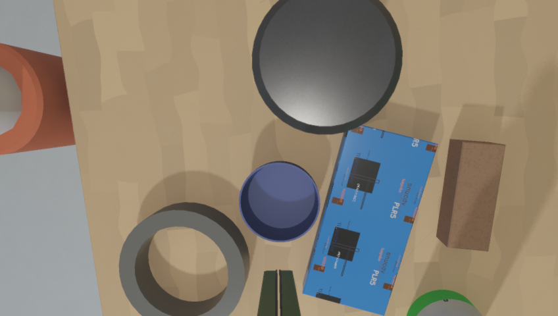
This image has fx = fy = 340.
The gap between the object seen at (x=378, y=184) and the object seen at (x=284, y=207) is 0.006 meters.
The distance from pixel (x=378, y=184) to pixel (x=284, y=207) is 0.075 meters.
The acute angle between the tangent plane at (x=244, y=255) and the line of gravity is 1°.
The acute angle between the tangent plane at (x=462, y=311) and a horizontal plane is 90°.
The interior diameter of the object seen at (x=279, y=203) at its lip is 0.057 meters.
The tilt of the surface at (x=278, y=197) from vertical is 90°.
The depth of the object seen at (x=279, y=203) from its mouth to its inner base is 0.022 meters.
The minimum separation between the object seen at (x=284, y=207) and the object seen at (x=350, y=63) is 0.030 meters.
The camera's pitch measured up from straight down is 9°.
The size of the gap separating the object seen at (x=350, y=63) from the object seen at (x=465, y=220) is 0.077 meters.
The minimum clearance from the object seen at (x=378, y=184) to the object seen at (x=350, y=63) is 0.004 meters.
